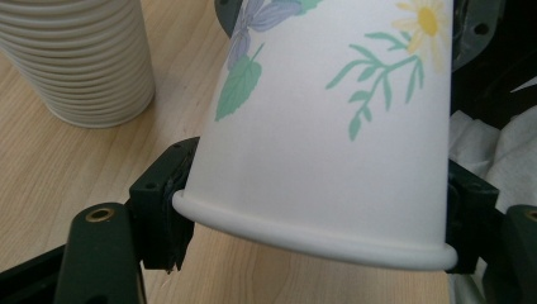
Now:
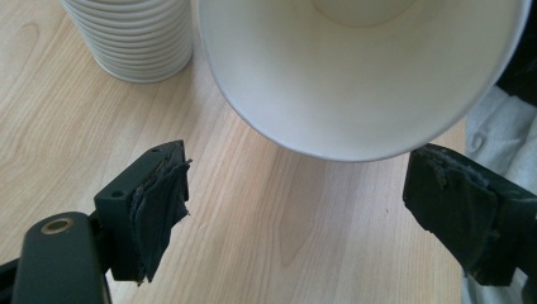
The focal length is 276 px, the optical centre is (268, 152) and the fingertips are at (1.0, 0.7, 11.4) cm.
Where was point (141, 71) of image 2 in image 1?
[97, 116]
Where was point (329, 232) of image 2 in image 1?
[307, 279]
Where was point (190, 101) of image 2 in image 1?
[152, 145]
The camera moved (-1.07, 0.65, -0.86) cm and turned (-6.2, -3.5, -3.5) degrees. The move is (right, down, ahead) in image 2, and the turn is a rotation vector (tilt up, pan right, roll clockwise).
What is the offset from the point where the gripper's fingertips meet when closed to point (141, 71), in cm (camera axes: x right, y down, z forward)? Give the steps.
Same point in image 1: (97, 116)
Lens distortion: small
Without the rotation = (97, 116) rotated by (6.2, 3.5, 3.5) degrees = (119, 77)
Shift in x = 119 - 141 = -22 px
Pixels from centre = 119 - 268 = -149 px
Depth = (focal length · move right - pixels from centre · move ahead) / shift = (276 · (-1.07) - (-149) · (-0.86)) / (-22) = (-295.32 - 128.14) / (-22) = -423.46 / (-22) = 19.2 cm
Right of the camera = (x - centre x) · depth / focal length = (141 - 268) · 19.2 / 276 = -8.8 cm
Down from the camera = (y - centre y) · depth / focal length = (71 - 152) · 19.2 / 276 = -5.6 cm
Offset = (right, down, depth) - fingertips = (-8.8, -5.6, 19.2) - (1.0, 0.7, 11.4) = (-9.8, -6.3, 7.8) cm
Between the fingers? no
